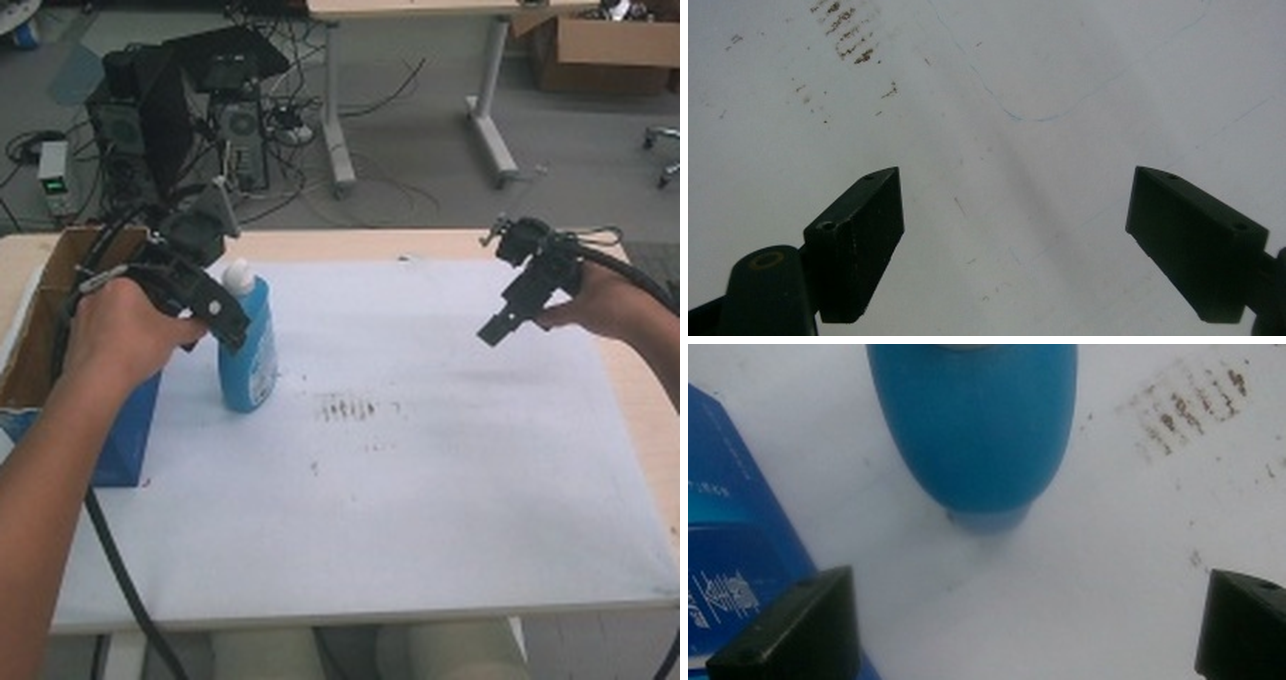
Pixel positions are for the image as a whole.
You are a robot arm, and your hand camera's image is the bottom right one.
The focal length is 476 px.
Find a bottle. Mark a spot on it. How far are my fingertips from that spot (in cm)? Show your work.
Where the fingertips would meet: pixel (1023, 611), depth ≈ 11.4 cm
Bottle: pixel (975, 410), depth ≈ 10.6 cm
Ahead = object depth − fingertip depth = 10.6 − 11.4 = -0.8 cm
Right of the fingertips ≈ -1.1 cm
Down from the fingertips ≈ -4.5 cm
Total distance = √(ahead² + right² + down²) = √((-0.8)² + (-1.1)² + (-4.5)²) = 4.7 cm
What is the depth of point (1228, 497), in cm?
27.3
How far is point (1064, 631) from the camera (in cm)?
28.0
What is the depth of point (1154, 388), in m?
0.270
